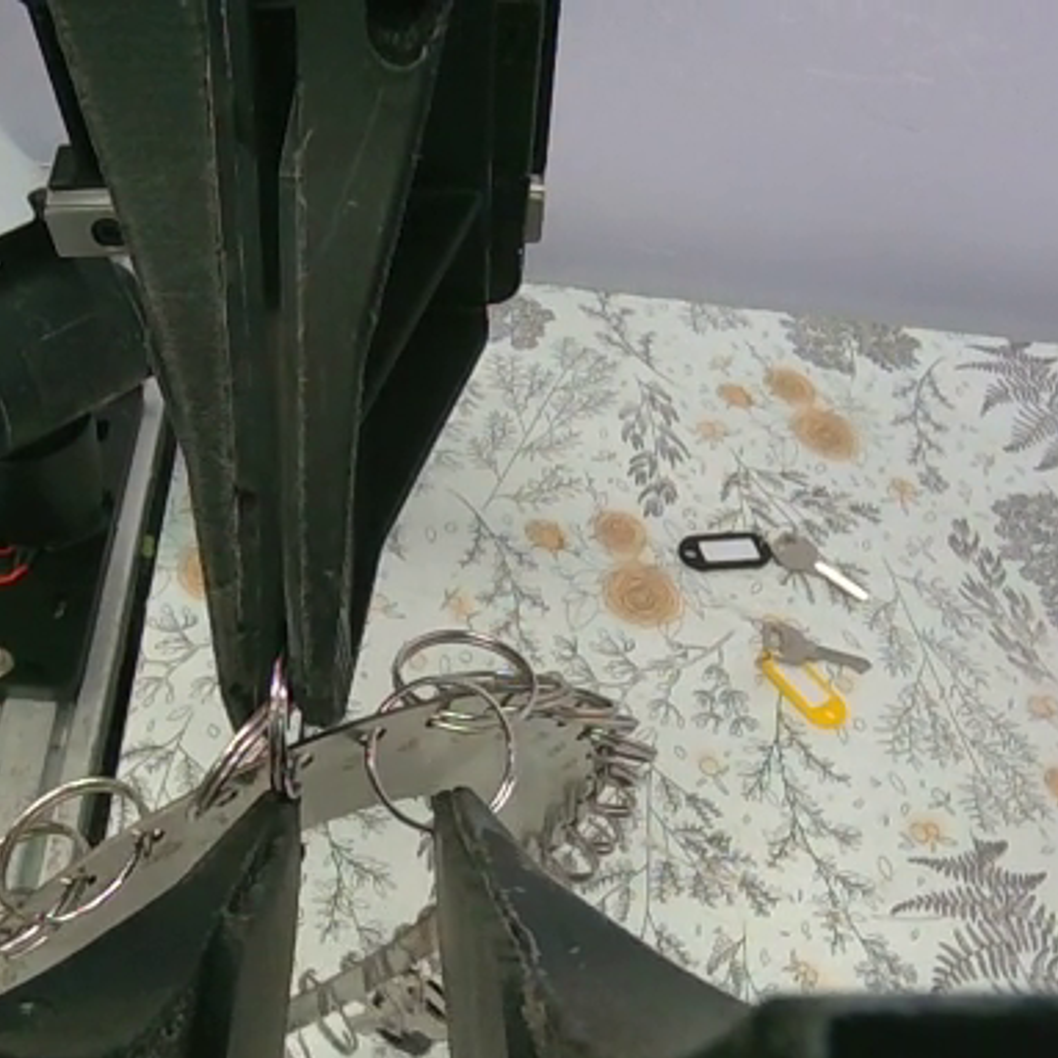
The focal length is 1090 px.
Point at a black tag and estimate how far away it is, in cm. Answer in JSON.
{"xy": [705, 551], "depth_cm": 54.1}
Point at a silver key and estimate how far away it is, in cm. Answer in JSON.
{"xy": [796, 553], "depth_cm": 54.8}
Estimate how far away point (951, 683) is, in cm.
51.1
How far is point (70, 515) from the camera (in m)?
0.47
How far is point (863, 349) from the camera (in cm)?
65.7
